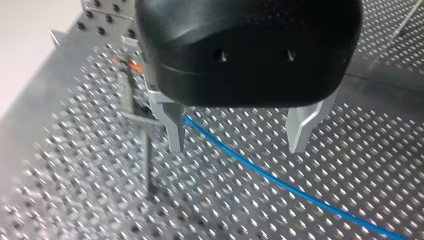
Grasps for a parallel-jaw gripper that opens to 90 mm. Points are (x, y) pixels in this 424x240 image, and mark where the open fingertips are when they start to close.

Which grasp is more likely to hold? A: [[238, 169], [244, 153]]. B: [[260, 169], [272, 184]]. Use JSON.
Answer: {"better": "A", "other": "slips"}

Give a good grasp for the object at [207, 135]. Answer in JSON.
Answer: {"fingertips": [[239, 172], [251, 154]]}

